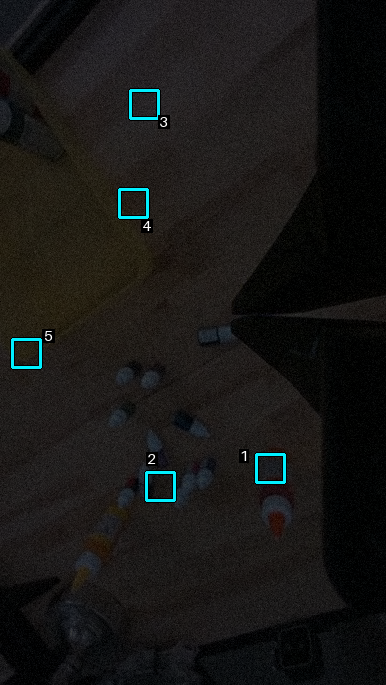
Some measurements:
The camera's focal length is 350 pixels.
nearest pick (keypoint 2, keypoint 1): keypoint 1
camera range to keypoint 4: 37.6cm
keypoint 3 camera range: 34.9cm
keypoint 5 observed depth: 39.8cm
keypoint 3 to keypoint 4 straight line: 9.6cm
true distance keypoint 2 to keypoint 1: 16.2cm
